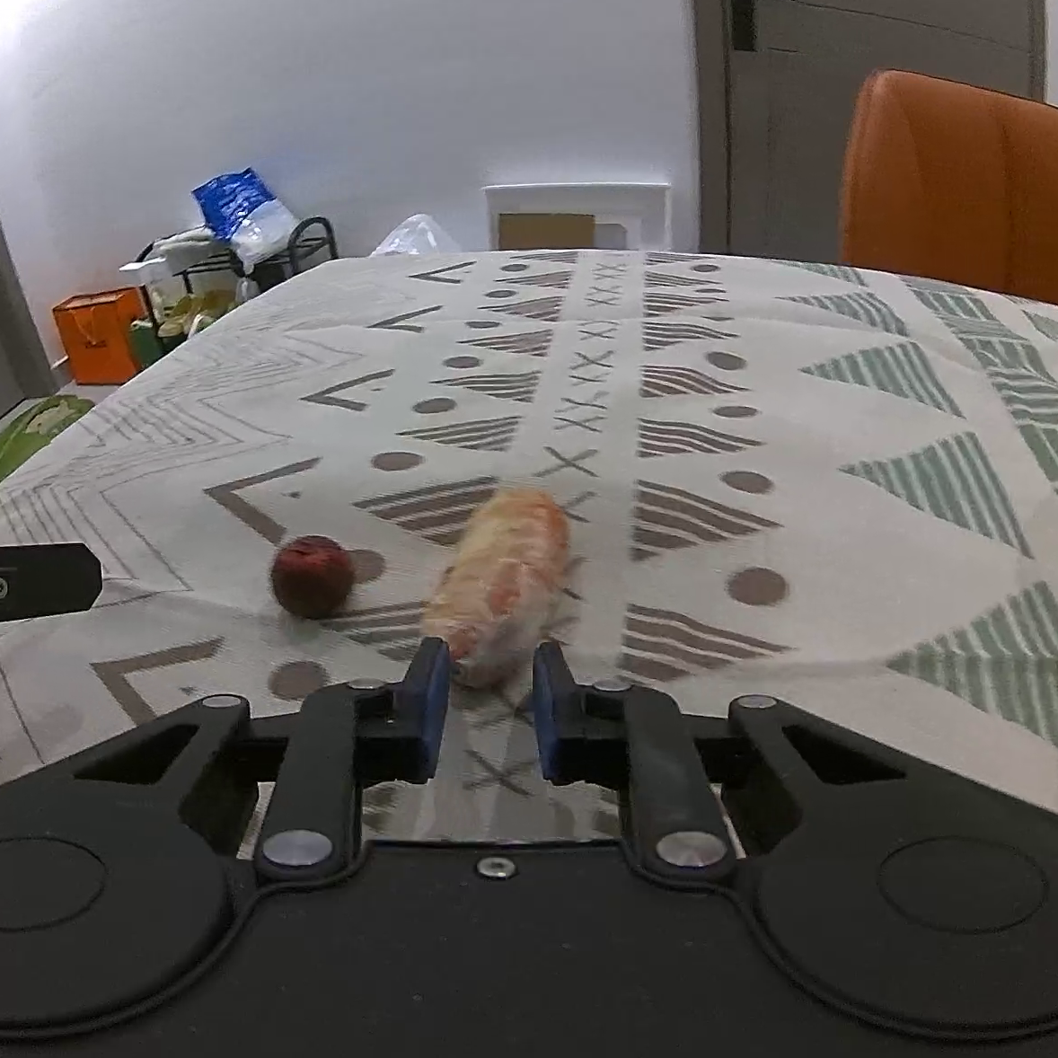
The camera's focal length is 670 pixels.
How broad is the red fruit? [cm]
About 2.5 cm.
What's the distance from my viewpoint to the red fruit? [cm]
About 19.1 cm.
